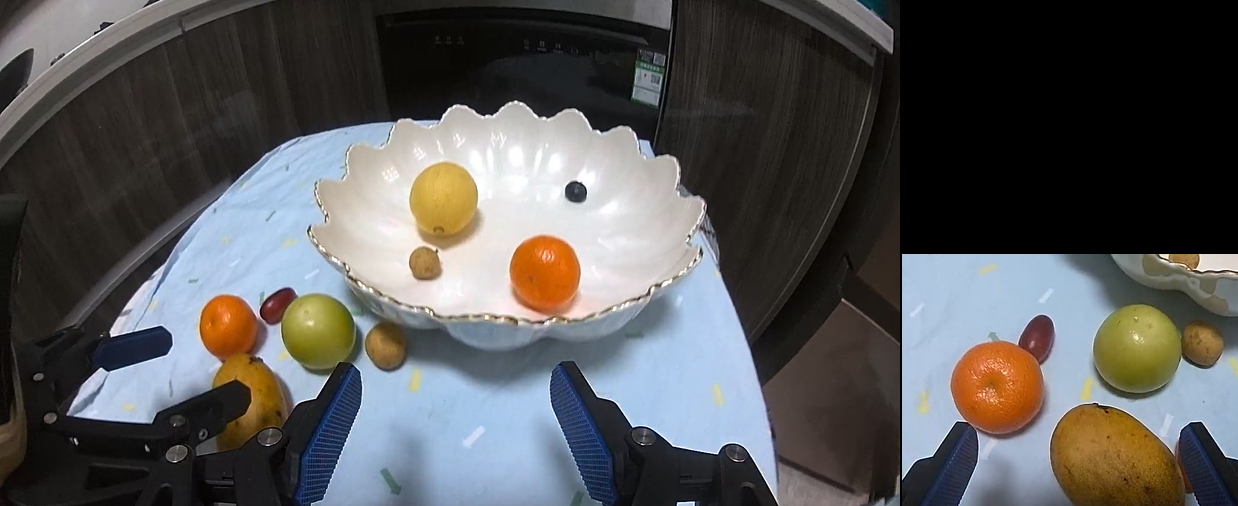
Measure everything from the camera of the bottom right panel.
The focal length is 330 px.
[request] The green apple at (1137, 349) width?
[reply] 5 cm
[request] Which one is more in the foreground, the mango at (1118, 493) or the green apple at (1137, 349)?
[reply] The mango
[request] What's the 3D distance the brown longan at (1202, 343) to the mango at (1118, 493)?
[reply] 10 cm
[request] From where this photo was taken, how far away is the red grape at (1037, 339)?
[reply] 19 cm
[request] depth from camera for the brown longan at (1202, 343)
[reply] 18 cm
